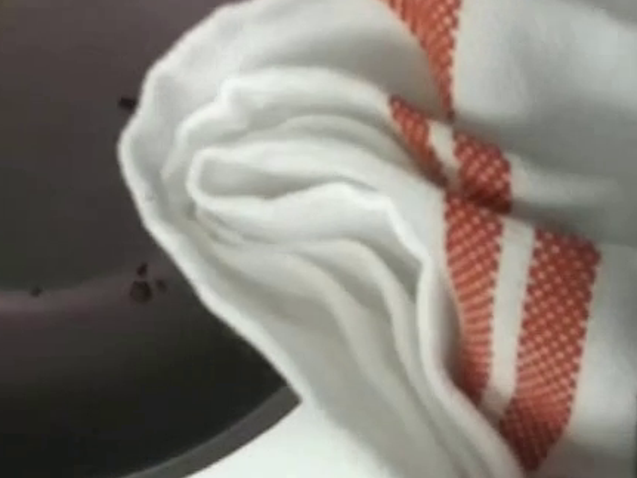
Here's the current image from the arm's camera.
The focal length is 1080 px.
If I'm looking through this camera, how far away is the surface at 602,0? [inches] Reply in plain English.
Answer:
Looking through the camera, the surface at 602,0 is about 10.5 in away.
If I'm looking through this camera, how far away is the striped napkin seen at 500,178? [inches] Reply in plain English.
Answer:
Looking through the camera, the striped napkin seen at 500,178 is about 6.2 in away.
If I'm looking through this camera, how far away is the surface at 419,373? [inches] Reply in plain English.
Answer:
Looking through the camera, the surface at 419,373 is about 6.3 in away.
If I'm looking through this camera, how far away is the surface at 612,83? [inches] Reply in plain English.
Answer:
Looking through the camera, the surface at 612,83 is about 6.3 in away.
If I'm looking through this camera, how far away is the surface at 95,372? [inches] Reply in plain English.
Answer:
Looking through the camera, the surface at 95,372 is about 13.0 in away.
If I'm looking through this camera, how far away is the surface at 179,444? [inches] Reply in plain English.
Answer:
Looking through the camera, the surface at 179,444 is about 10.9 in away.
From where this photo was taken, how far away is the surface at 70,327? [inches] Reply in plain English.
Answer:
The z-distance from the camera to the surface at 70,327 is 13.7 in.
Depth to the surface at 314,342, please. [inches] Reply in plain English.
Answer:
Relative to the camera, the surface at 314,342 sits at a depth of 6.5 in.
